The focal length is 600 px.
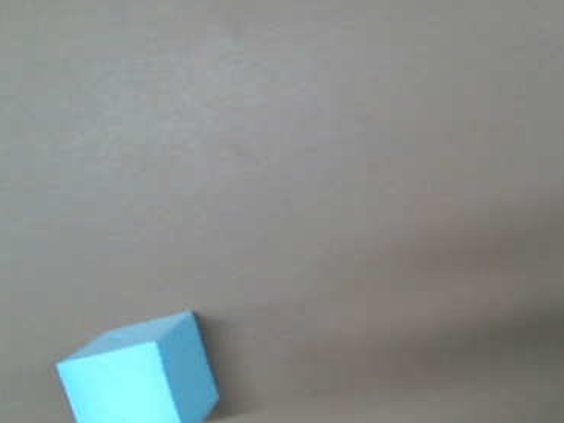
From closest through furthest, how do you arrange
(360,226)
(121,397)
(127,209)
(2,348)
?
(121,397), (360,226), (127,209), (2,348)

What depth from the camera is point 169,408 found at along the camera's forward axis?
0.32m

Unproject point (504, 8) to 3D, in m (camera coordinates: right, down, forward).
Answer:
(0.125, -0.114, 0.327)

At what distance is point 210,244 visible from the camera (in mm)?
371

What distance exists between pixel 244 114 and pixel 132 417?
7.24 inches

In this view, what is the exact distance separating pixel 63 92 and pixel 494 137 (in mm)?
262

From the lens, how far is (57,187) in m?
0.39

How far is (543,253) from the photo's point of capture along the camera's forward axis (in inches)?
13.23

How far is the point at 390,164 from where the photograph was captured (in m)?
0.35

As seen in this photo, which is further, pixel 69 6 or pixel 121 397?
pixel 69 6

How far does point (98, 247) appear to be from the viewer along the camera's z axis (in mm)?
385

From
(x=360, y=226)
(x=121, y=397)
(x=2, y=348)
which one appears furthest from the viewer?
(x=2, y=348)

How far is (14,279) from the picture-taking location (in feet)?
1.30

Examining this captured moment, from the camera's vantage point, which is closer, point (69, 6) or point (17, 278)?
point (69, 6)

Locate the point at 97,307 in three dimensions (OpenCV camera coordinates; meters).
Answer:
(-0.119, 0.062, 0.389)

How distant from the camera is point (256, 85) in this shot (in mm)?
356

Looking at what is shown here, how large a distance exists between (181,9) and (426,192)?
0.594ft

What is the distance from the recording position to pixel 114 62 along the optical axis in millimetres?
370

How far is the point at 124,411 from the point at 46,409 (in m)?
0.11

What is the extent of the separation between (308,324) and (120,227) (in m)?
0.13

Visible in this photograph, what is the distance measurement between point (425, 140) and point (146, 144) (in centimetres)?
16.9

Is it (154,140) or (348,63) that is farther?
(154,140)

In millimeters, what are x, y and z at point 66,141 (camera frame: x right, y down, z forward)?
(-134, -43, 381)
